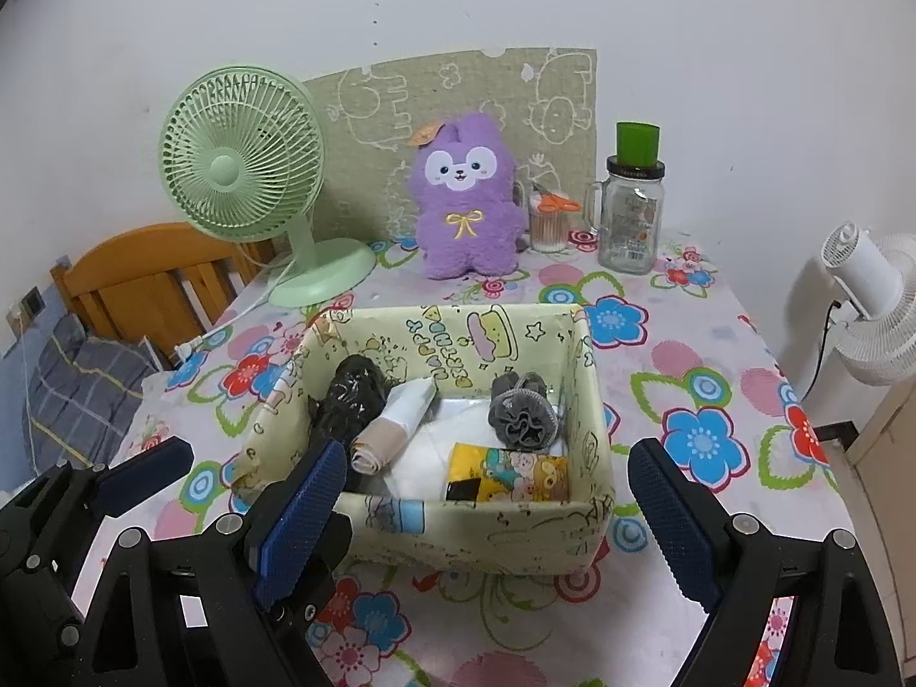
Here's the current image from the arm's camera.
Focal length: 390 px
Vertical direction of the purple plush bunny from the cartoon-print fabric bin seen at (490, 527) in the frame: up
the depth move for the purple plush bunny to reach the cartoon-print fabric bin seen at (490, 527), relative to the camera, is closer
